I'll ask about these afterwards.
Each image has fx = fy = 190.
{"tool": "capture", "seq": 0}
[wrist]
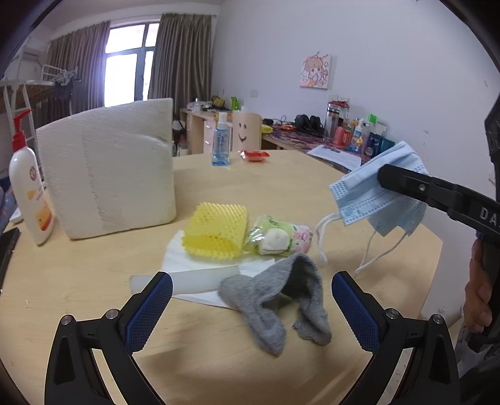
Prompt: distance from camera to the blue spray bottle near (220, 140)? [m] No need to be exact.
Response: 0.42

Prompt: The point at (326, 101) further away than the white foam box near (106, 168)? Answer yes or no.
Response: Yes

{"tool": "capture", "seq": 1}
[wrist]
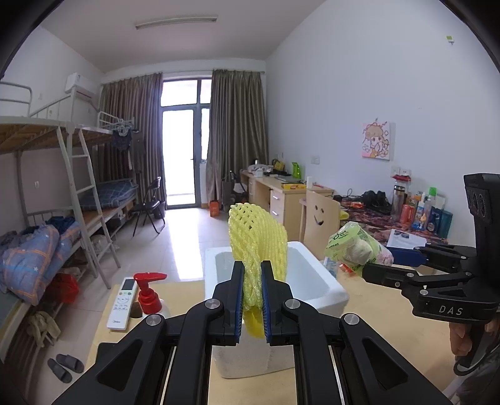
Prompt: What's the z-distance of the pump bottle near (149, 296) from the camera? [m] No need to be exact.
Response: 0.19

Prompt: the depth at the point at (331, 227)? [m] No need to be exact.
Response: 1.00

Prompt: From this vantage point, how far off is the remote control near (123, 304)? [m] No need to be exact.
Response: 0.34

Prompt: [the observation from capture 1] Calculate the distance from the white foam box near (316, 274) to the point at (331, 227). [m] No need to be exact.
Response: 0.81

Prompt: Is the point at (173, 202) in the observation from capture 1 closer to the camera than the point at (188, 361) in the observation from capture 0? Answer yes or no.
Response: No

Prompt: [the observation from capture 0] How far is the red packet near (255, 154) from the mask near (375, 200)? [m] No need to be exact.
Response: 0.39

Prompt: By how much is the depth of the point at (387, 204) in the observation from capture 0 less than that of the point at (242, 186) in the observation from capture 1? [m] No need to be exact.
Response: 2.95

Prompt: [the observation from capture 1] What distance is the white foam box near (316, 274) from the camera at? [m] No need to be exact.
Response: 0.27

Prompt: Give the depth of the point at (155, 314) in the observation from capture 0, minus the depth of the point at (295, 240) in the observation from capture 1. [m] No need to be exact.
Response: -1.78

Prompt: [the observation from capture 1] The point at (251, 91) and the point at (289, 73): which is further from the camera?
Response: point at (251, 91)

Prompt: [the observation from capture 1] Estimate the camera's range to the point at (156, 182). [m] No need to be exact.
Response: 2.43

